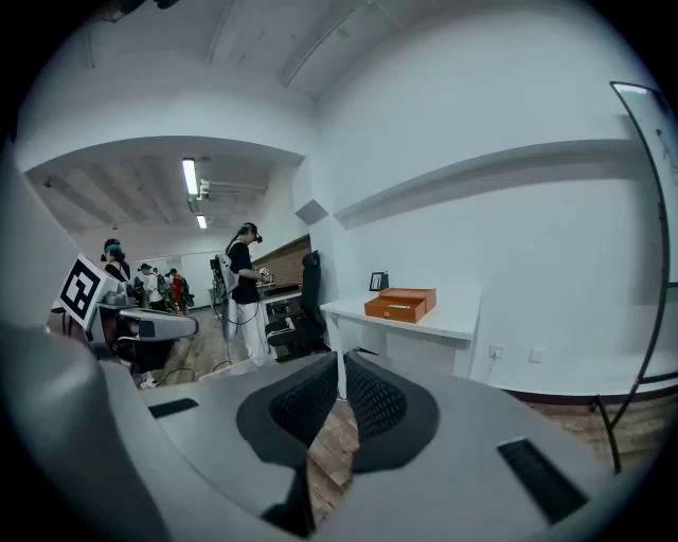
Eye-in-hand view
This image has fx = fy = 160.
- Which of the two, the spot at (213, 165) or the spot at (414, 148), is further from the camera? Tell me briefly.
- The spot at (213, 165).
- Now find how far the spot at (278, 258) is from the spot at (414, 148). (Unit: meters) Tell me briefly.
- Around 3.325 meters.
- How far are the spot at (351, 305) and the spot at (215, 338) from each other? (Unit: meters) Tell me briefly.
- My estimate is 3.088 meters.
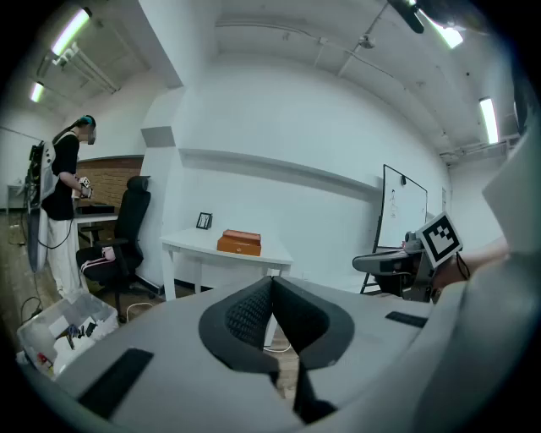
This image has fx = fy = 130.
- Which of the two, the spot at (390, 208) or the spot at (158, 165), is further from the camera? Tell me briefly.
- The spot at (390, 208).
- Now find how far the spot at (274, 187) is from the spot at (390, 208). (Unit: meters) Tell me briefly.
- Around 1.548 meters.
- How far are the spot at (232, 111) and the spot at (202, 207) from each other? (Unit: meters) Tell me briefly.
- My estimate is 1.198 meters.
